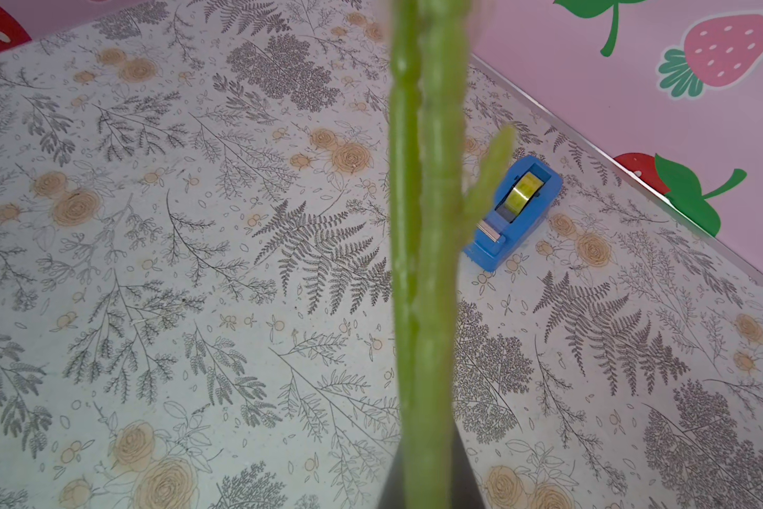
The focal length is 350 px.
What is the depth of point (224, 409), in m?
0.283
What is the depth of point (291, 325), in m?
0.319
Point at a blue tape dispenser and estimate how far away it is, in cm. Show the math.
Location: (529, 188)
Opposite edges: (481, 266), (545, 163)
Apparent size = √((545 − 481)² + (266 − 163)²) = 121 px
Real size ≈ 12.6 cm
Distance from the camera = focal length × real size / apparent size = 350 × 12.6 / 121 = 36.4 cm
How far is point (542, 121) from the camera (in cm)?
48.1
